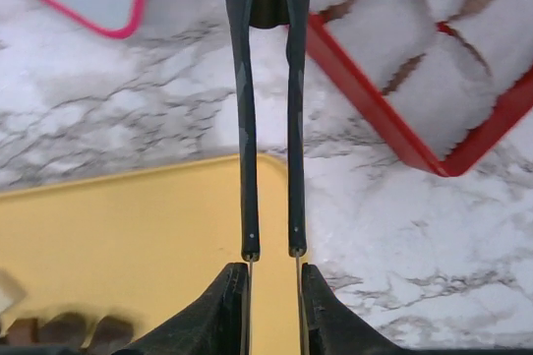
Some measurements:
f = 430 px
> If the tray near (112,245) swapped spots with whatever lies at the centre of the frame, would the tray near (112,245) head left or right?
Right.
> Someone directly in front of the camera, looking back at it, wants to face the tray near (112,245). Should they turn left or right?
Right.
